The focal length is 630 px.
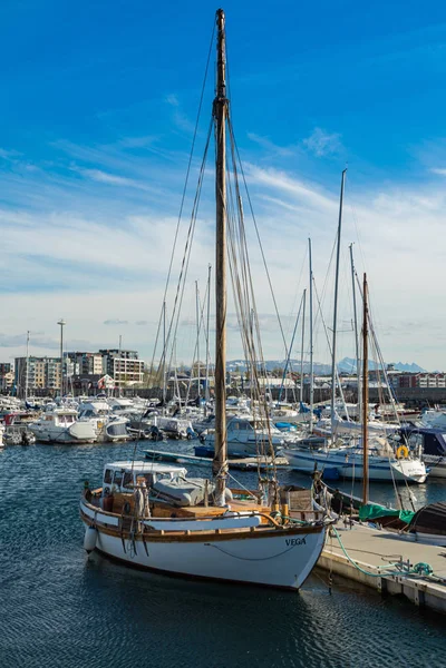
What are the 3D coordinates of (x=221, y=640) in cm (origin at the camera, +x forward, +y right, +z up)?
(1753, -5, -860)

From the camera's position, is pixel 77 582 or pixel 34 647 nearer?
pixel 34 647

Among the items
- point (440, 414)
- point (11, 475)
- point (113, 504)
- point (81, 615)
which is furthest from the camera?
point (440, 414)

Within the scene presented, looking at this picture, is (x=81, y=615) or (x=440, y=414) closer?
(x=81, y=615)

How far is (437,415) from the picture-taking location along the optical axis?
259 ft

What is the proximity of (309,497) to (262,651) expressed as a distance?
794 cm

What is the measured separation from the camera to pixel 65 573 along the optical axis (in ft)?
77.5

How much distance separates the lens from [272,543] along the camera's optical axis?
19.1 metres

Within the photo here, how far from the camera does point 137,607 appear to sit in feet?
65.3

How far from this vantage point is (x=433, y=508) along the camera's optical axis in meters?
25.5

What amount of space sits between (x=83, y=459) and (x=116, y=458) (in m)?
3.24

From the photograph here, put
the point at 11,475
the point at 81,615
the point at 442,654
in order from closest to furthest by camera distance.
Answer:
the point at 442,654 < the point at 81,615 < the point at 11,475

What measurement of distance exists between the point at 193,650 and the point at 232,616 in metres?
2.22

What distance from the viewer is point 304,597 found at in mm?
20141

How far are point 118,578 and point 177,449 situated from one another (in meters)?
46.7

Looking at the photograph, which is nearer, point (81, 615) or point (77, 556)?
point (81, 615)

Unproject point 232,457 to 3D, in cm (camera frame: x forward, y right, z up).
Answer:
(6056, 92, -1192)

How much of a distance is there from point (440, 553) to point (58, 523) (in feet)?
61.9

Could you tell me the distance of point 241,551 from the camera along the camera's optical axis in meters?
19.4

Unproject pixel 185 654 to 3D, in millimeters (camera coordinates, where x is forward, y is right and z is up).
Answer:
(16781, -1001, -8591)

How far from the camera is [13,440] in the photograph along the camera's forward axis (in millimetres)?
71062

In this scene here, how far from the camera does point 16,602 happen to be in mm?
20781

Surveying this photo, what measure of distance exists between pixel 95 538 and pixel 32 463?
34065 mm
